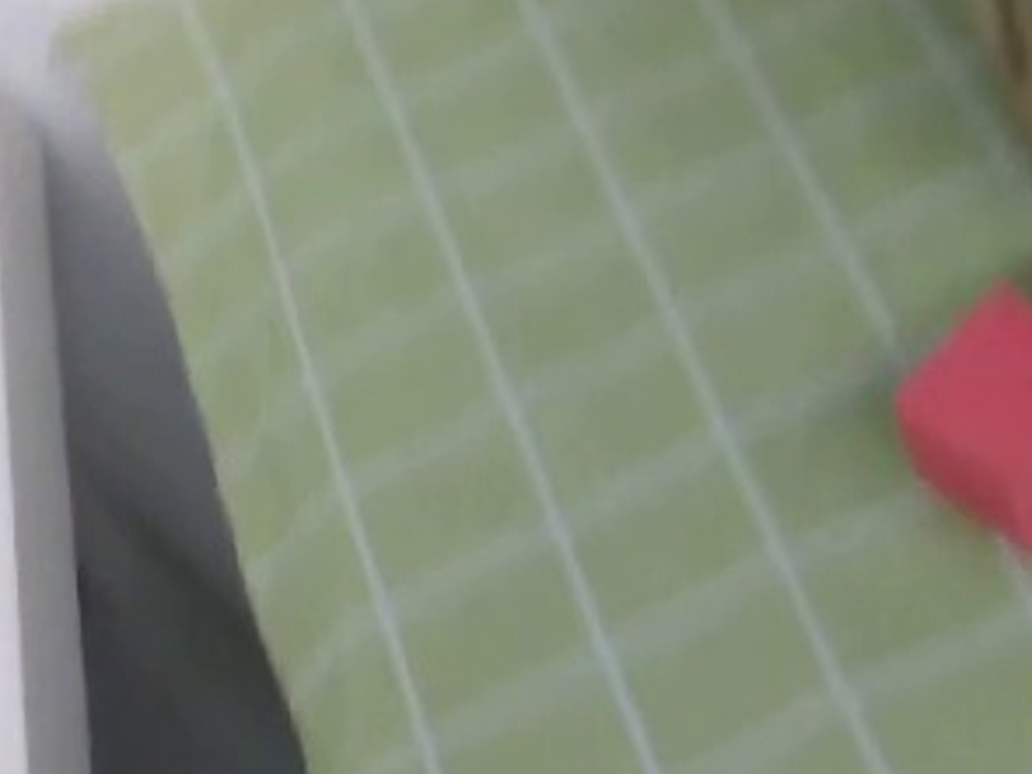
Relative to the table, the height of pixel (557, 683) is 0.0 centimetres.
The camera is 42.7 centimetres above the table.
